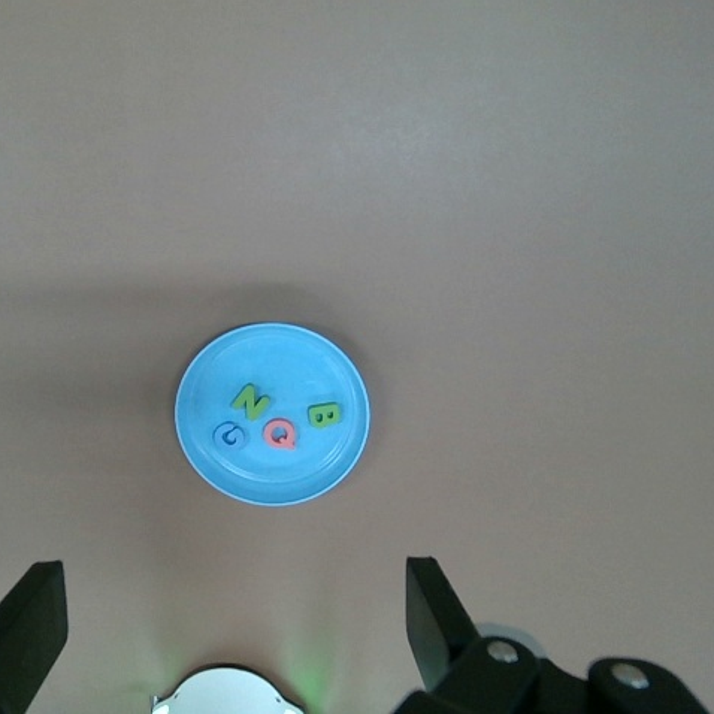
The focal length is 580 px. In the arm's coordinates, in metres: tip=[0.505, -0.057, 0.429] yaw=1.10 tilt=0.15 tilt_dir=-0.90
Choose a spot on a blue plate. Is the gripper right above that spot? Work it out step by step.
Blue plate: at (272, 411)
Where the gripper would land: (285, 310)
Offset right in the image ≈ -0.013 m
Offset up in the image ≈ -0.107 m
Image right, in the arm's axes = (cos(yaw), sin(yaw)) = (cos(1.10), sin(1.10)) = (0.454, 0.891)
Image up, in the arm's axes = (-sin(yaw), cos(yaw)) = (-0.891, 0.454)
Move = offset right · image right + offset up · image up = -0.013 · (0.454, 0.891) + (-0.107) · (-0.891, 0.454) = (0.089, -0.060) m
Goal = tip + move = (0.505, -0.057) + (0.089, -0.060) = (0.594, -0.117) m
Length of the move = √(0.089² + (-0.060)²) = 0.107 m
Lined up (within 0.02 m)? 0.107 ≥ 0.02, so no
